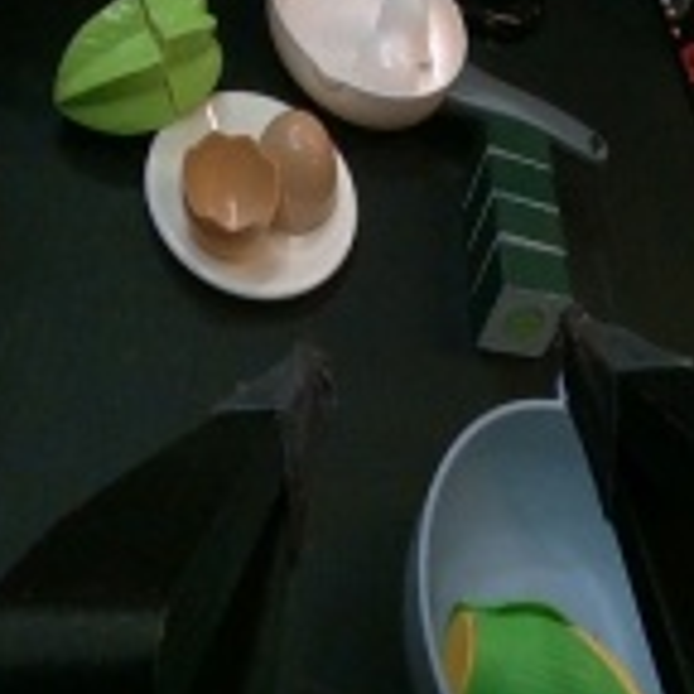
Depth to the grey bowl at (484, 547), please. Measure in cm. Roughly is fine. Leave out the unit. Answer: 29
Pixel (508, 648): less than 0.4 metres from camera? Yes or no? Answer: Yes.
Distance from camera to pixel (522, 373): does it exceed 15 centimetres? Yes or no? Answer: Yes.
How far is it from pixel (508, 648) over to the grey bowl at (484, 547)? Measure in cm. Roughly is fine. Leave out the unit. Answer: 4
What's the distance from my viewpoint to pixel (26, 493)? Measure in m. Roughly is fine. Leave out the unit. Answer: 0.28
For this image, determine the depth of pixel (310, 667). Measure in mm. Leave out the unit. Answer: 275
